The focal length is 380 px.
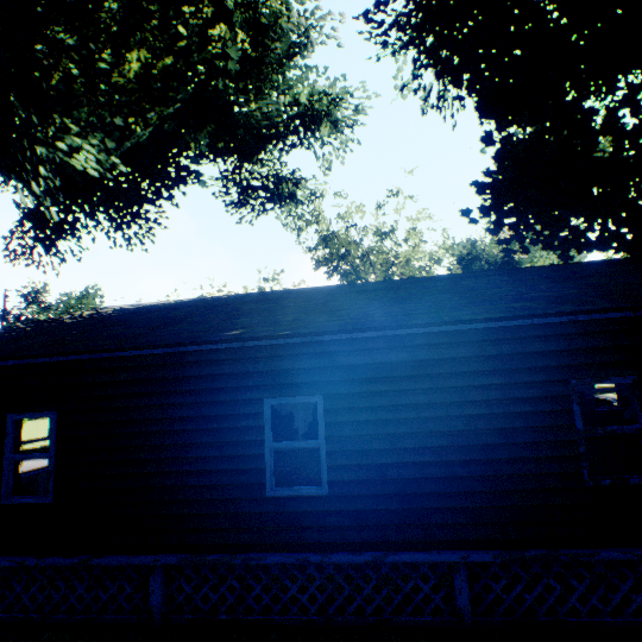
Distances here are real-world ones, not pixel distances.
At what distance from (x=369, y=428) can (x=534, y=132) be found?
11881mm

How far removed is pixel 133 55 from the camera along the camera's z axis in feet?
34.8

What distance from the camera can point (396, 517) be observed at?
6013mm

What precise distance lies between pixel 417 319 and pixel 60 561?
288 inches

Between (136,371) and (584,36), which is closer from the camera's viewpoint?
(136,371)

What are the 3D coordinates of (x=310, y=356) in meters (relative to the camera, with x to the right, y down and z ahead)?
(-0.17, 0.61, 6.65)

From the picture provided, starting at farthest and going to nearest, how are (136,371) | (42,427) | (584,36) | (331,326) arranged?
(42,427), (584,36), (136,371), (331,326)

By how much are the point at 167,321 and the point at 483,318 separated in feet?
20.3

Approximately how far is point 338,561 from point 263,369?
3.29 m

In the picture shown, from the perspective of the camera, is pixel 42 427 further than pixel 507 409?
Yes

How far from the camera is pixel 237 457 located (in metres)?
6.64

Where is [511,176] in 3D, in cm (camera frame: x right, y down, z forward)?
(529, -400, 1022)

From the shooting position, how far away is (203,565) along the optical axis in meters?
6.58

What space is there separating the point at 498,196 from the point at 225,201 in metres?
24.1

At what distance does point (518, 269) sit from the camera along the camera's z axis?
10.8 metres

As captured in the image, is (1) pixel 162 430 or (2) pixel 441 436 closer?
(2) pixel 441 436

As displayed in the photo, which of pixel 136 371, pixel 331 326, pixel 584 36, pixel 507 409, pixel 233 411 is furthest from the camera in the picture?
pixel 584 36

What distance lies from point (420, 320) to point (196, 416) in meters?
4.28

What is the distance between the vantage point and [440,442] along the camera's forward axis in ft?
19.8

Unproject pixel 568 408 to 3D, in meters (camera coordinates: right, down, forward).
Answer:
(3.90, 1.38, 5.75)

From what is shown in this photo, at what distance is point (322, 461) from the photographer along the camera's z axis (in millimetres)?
6392

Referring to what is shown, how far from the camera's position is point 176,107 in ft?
59.3

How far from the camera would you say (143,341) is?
6.09 m
